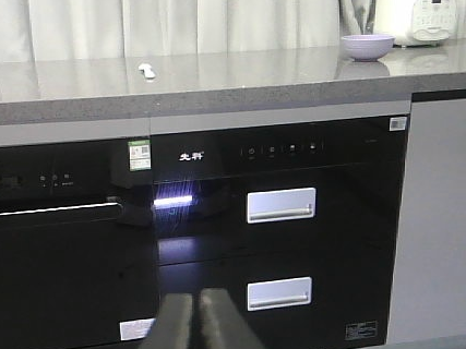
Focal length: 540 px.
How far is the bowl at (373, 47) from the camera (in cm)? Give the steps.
True span ≈ 11.5 cm
Endpoints: (343, 47), (391, 47)
Span in pixels = 391 - 343 = 48 px
Depth = focal length × true span / span in pixels = 540 × 11.5 / 48 = 129.4 cm
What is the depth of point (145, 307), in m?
1.291
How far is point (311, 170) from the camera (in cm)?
124.0
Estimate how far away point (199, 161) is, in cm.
118.6
